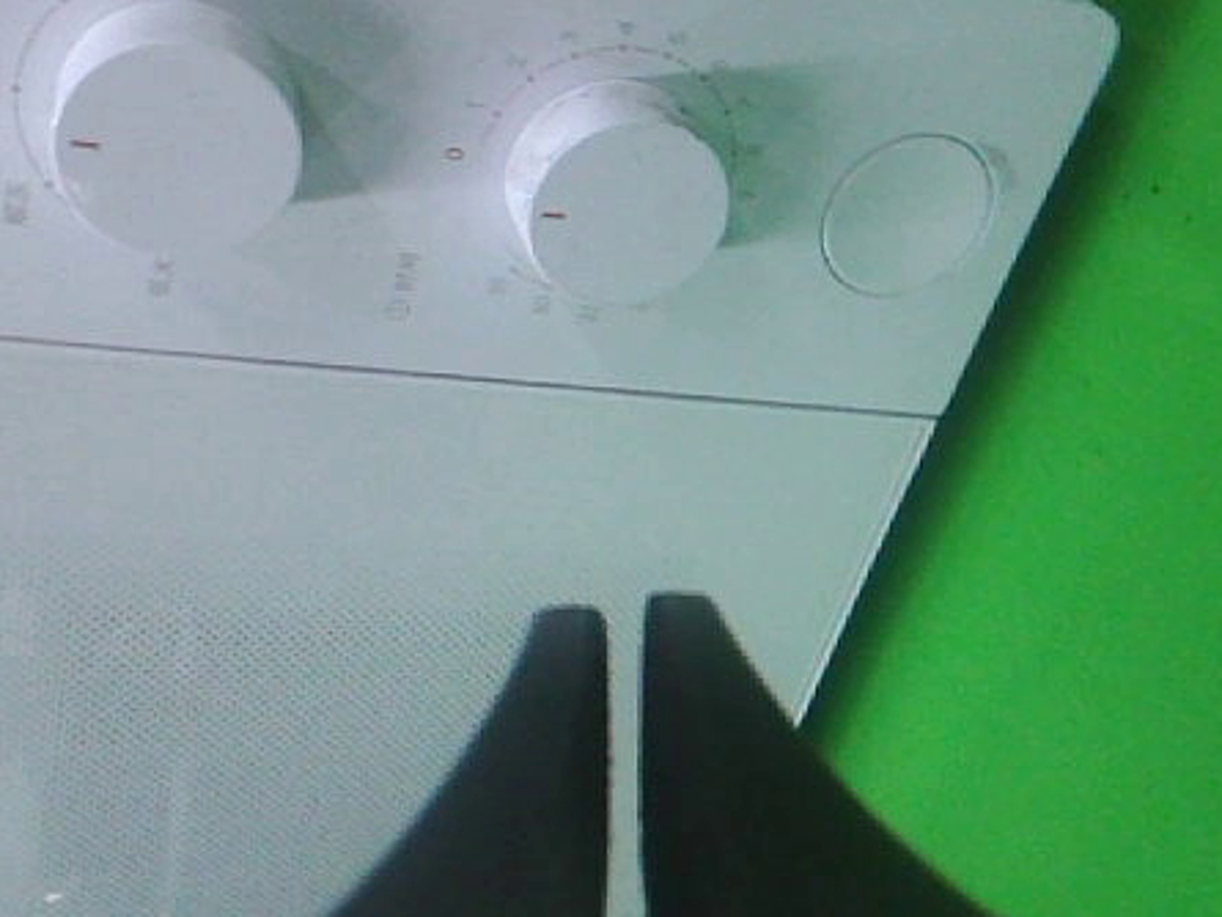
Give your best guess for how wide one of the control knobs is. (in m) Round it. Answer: 0.03 metres
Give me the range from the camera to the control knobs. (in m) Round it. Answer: 0.23 metres
